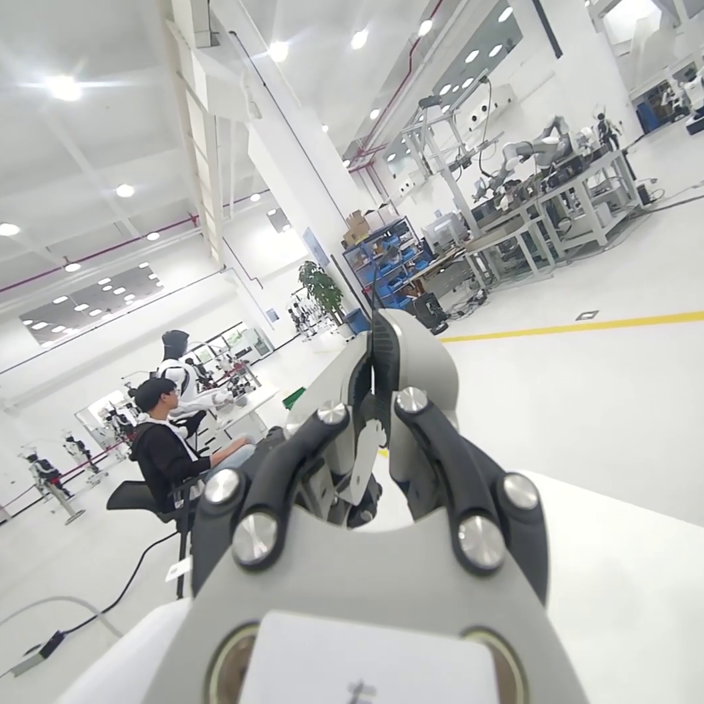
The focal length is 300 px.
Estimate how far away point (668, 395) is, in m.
1.290
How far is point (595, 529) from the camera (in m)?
0.382
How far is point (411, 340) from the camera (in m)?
0.103
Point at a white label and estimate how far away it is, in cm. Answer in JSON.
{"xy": [305, 659], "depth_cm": 4.4}
